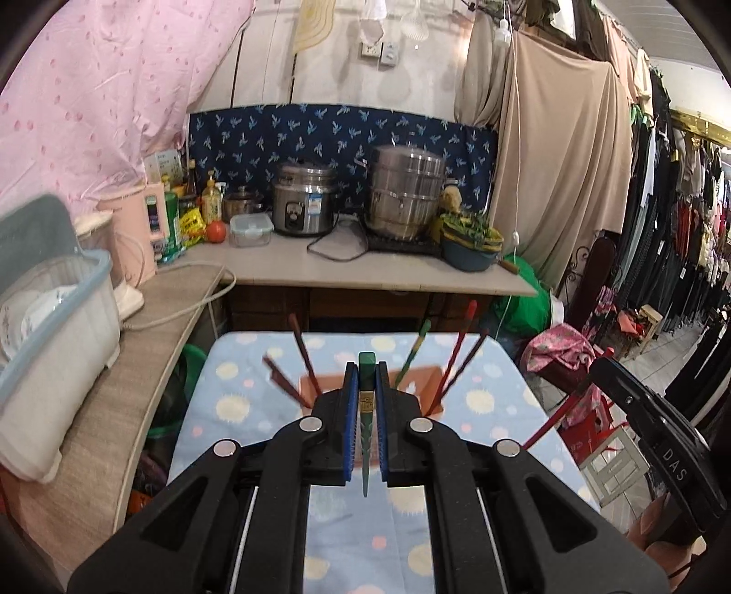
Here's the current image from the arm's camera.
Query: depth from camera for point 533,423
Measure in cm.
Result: ~43.8 cm
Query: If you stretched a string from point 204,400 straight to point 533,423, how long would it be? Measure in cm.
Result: ~61.8 cm
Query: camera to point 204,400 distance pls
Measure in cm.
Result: ~41.4 cm
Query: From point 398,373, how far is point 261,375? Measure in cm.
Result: ~28.1 cm
